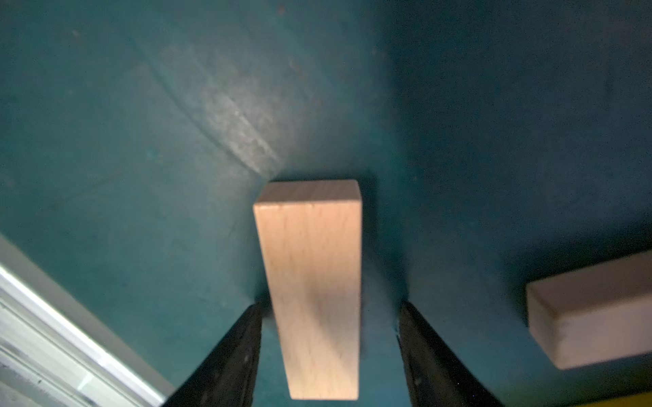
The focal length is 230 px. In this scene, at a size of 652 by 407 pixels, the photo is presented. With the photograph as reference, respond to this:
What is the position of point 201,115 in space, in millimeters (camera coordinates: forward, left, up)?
(67, 36, 22)

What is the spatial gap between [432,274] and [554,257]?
4.4 centimetres

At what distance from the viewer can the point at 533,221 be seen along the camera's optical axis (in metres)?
0.077

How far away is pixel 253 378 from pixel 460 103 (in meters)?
0.096

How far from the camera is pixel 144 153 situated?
71 mm

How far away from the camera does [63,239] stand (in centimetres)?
8.6

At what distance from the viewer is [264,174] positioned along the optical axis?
7.3cm

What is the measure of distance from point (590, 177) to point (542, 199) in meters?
0.014

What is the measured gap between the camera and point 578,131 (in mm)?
65

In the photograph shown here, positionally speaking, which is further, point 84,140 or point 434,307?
point 434,307

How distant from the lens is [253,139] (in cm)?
6.9

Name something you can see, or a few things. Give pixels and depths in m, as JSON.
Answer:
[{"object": "loose tan block", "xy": [313, 282], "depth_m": 0.070}, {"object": "metal rail", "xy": [53, 334], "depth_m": 0.109}]

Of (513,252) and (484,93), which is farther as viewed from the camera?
(513,252)

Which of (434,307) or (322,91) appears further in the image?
(434,307)

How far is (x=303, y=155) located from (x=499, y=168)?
6.1 cm

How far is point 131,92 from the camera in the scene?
6.4 cm

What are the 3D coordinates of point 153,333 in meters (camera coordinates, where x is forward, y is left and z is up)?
(0.106, 0.080, -0.059)

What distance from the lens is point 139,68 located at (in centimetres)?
6.2
